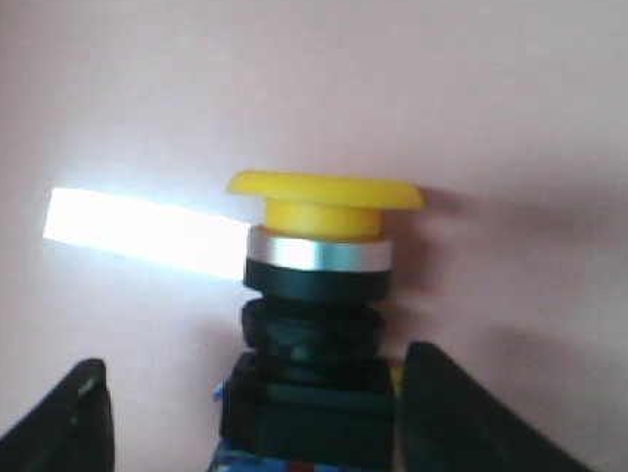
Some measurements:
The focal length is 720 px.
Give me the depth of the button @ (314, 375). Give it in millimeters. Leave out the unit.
130

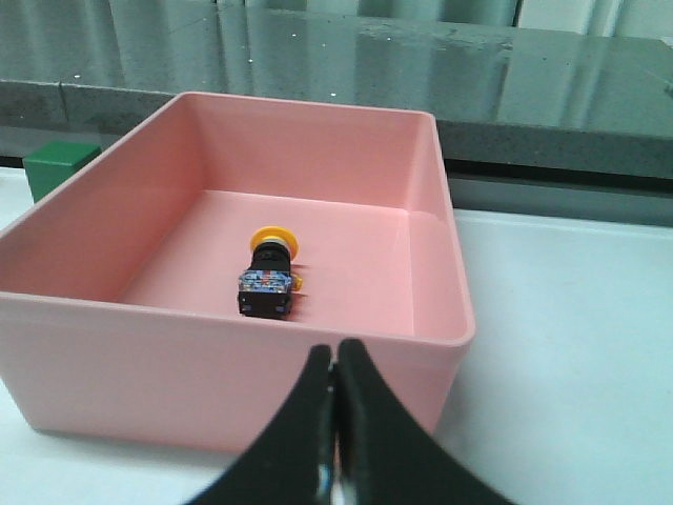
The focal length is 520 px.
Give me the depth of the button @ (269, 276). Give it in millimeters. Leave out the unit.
368

